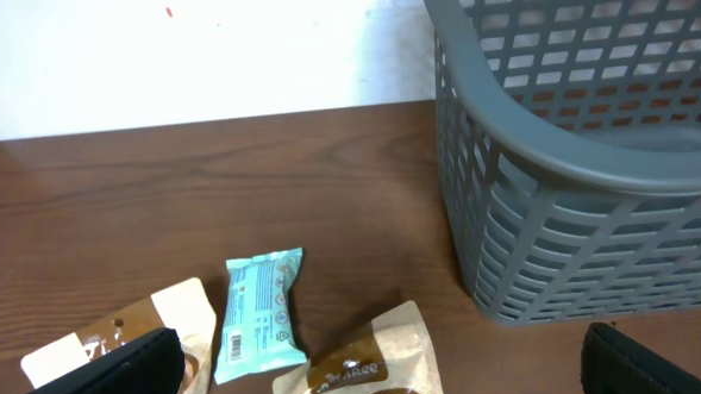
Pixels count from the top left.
Distance from the jaw tips to the brown snack pouch @ 365,386 along the approach axis?
Answer:
roughly 152 millimetres
L/R offset to the teal packet @ 257,350 from the tips?
Answer:
left by 98 millimetres
Would moving the gripper 300 millimetres in its pointing direction leave it still before the teal packet @ 257,350?
Answer:
no
